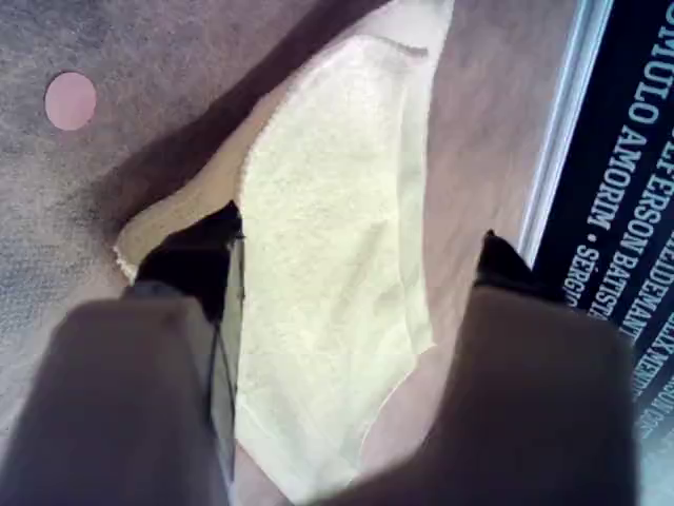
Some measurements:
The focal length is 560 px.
Q1. Which is closer to the camera if you compare the spot at pixel column 619, row 113 and the spot at pixel column 112, row 37?
A1. the spot at pixel column 112, row 37

Q2. If I drew a straight line from the spot at pixel column 112, row 37 to the spot at pixel column 619, row 113, how long would it be (meters)? Round it.
A2. approx. 0.58 m

Q3. how far the spot at pixel column 28, row 30 from the spot at pixel column 648, row 51
(Unit: meters) Round it.
A3. approx. 0.56 m

